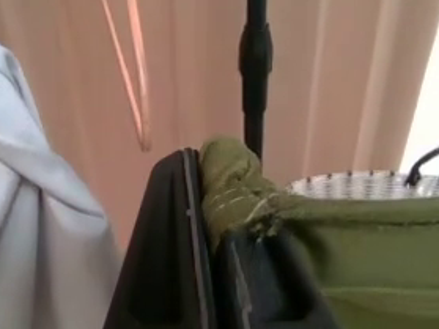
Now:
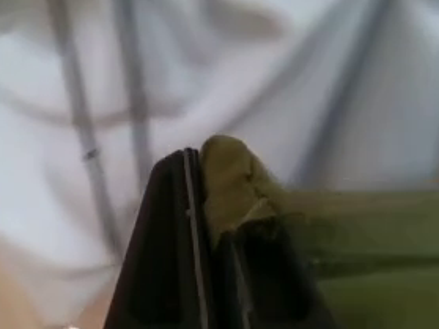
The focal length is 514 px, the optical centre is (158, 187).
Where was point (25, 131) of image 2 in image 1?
out of view
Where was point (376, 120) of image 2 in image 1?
[72, 295]
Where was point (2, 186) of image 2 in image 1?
out of view
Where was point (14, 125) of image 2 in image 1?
out of view
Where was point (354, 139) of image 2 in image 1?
[62, 309]
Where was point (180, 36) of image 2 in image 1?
out of view
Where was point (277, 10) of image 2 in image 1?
out of view
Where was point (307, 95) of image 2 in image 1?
[8, 284]
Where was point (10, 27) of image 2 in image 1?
out of view
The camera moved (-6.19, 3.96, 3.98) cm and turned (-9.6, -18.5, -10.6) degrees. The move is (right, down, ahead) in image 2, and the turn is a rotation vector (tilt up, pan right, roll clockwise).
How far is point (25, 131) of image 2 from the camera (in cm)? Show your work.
Match in image 1: out of view, so can't triangulate
Depth by eye: about 42.7 cm
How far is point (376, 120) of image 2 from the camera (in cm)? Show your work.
Match in image 1: (72, 295)
Lens distortion: small
With the camera's turn undone = (72, 295) rotated by (9.6, 18.5, 10.6) degrees = (229, 205)
Disparity in x = 229 - 376 = -147 px
Pixels from centre = 229 - 158 = 71 px
Depth = (focal length * move right - pixels from centre * move ahead) / disparity = (514 * (-6.19) - 71 * 3.98) / (-147) = (-3181.66 - 282.58) / (-147) = -3464.24 / (-147) = 23.6 cm
